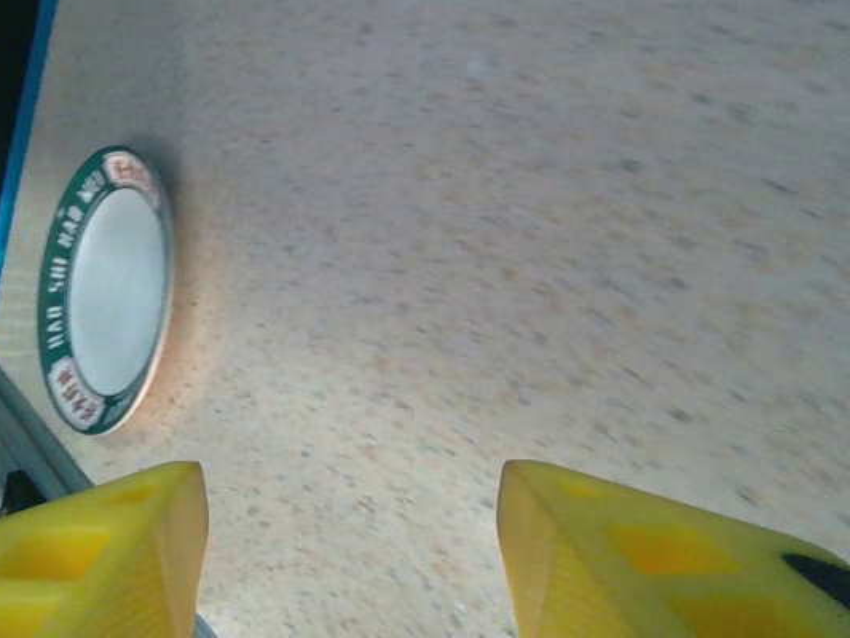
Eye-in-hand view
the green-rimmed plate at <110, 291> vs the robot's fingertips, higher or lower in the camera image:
higher
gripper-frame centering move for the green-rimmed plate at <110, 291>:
15.4 centimetres left; 12.5 centimetres down
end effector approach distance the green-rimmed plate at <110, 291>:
28.7 centimetres
